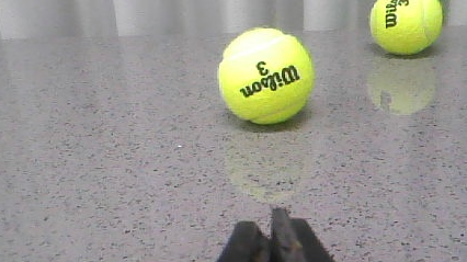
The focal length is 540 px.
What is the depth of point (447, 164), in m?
0.325
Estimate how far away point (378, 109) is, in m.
0.412
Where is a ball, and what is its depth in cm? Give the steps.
Location: (407, 12)
Endpoints: (369, 19), (442, 19)
Apparent span = 442 − 369 = 73 px
Real span ≈ 6.7 cm
Depth = focal length × real span ÷ apparent span = 540 × 6.7 ÷ 73 = 49.6 cm
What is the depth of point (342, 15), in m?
0.658
